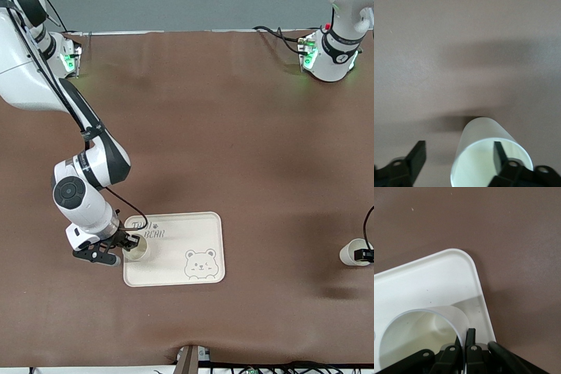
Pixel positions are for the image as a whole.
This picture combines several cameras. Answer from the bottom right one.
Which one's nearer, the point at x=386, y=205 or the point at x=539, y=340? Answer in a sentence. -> I'd say the point at x=539, y=340.
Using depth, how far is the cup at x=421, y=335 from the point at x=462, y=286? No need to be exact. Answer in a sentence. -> It's about 82 millimetres.
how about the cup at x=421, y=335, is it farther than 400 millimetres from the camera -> Nope
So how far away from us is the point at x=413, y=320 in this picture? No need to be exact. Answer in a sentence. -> Its depth is about 174 millimetres.
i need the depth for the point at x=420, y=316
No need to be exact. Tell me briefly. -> Approximately 183 millimetres.
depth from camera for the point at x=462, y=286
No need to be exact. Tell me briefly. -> Around 211 millimetres.
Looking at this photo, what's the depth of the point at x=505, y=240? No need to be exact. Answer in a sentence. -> The camera is 200 millimetres from the point at x=505, y=240.
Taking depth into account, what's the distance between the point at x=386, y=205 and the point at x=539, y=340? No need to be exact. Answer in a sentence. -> They're about 301 millimetres apart.
